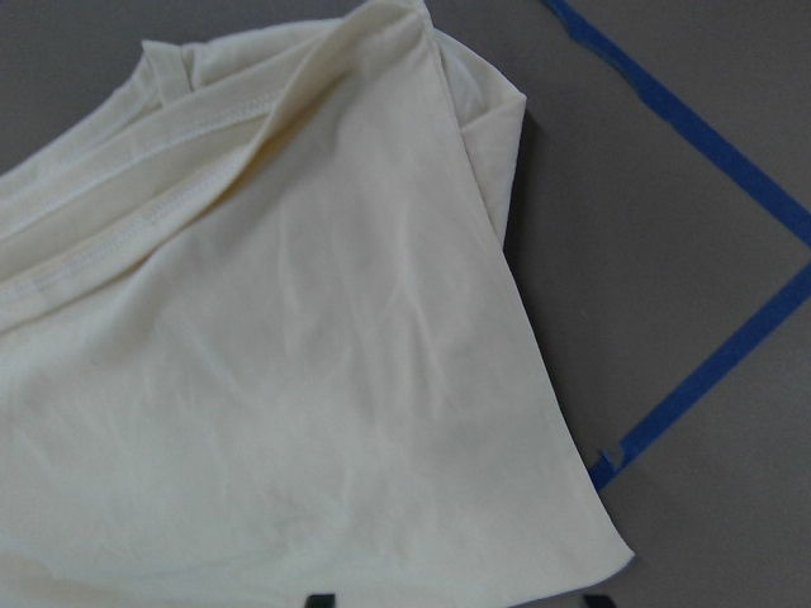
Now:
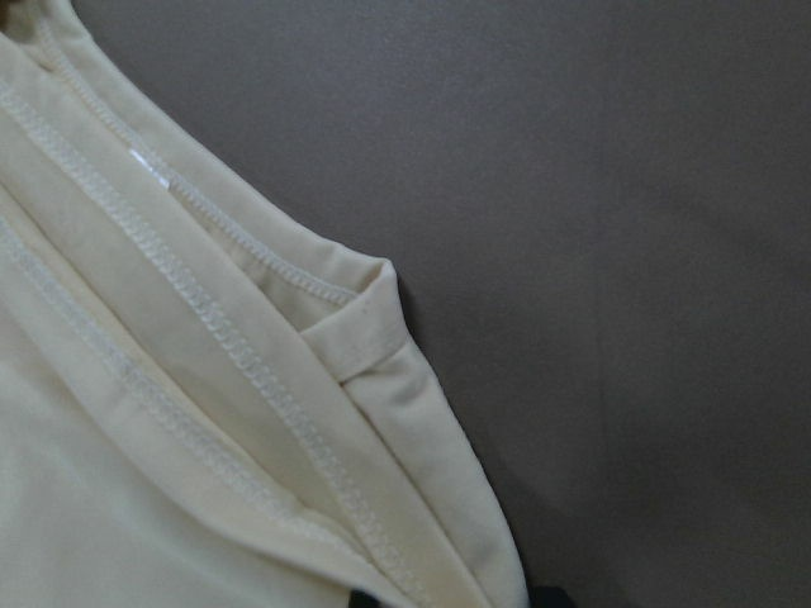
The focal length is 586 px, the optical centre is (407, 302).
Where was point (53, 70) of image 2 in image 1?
out of view
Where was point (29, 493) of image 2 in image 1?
out of view
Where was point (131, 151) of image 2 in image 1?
out of view
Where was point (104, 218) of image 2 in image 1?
out of view
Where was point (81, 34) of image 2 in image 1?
out of view
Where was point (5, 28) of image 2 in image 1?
out of view
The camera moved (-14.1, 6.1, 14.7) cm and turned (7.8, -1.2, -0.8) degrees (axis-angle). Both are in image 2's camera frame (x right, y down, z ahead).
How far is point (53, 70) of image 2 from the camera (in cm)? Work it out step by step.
In image 1: out of view, so can't triangulate
Depth ~ 19.7 cm
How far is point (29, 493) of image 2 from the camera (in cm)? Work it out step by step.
In image 1: out of view, so can't triangulate
Depth ~ 18.0 cm
